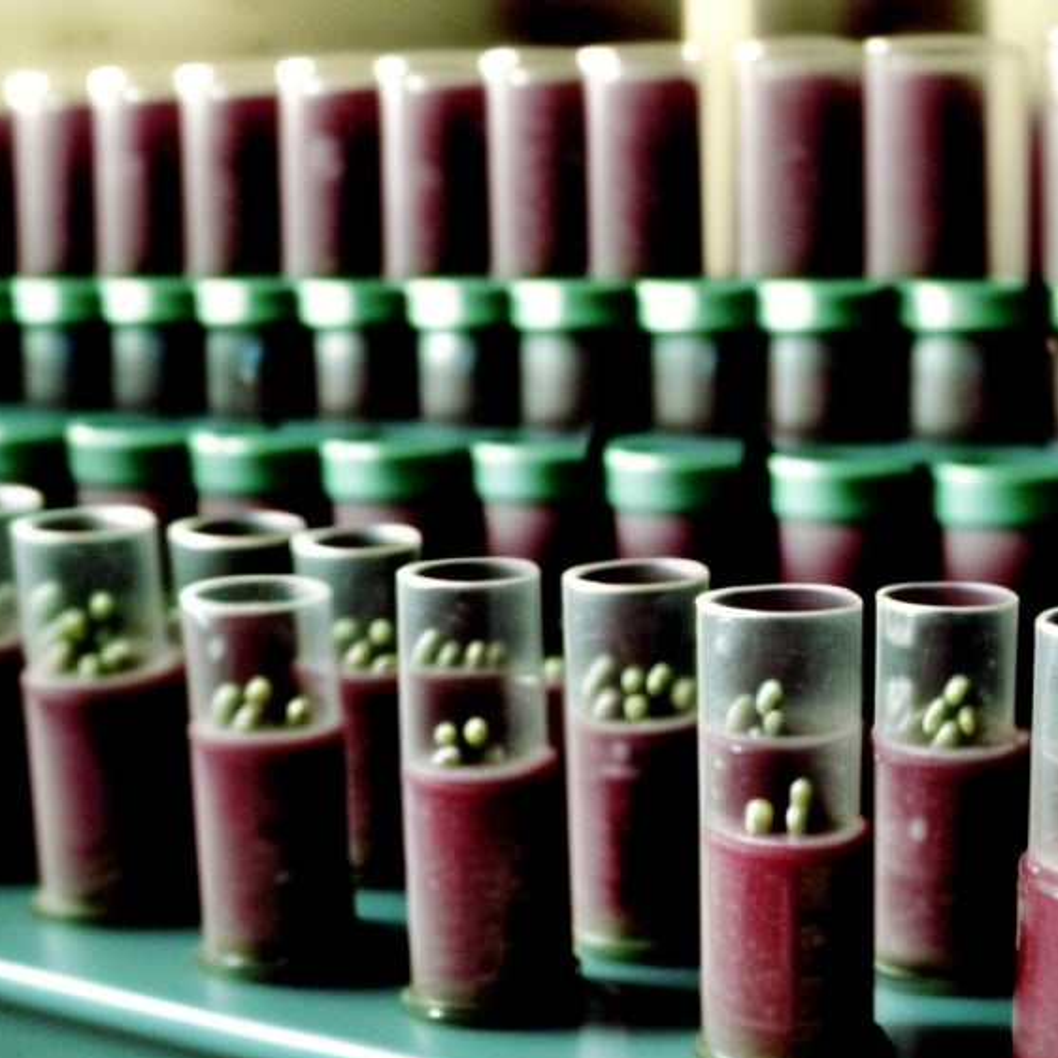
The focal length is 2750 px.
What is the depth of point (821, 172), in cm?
54.8
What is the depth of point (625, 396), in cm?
57.3
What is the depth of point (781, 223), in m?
0.551
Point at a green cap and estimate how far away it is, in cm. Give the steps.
Position in the image: (838, 481)
Endpoints: (770, 489), (917, 474)
Span in the image = sqrt((917 - 770)**2 + (489 - 474)**2) = 148 px
Real span ~ 2.8 cm
Depth = focal length * real span / span in the image = 2750 * 2.8 / 148 = 52.0 cm
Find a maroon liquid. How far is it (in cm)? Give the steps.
Position in the image: (487, 891)
Endpoints: (483, 766), (493, 1021)
Span in the image = sqrt((493 - 483)**2 + (1021 - 766)**2) = 255 px
Real span ~ 4.5 cm
Depth = focal length * real span / span in the image = 2750 * 4.5 / 255 = 48.5 cm
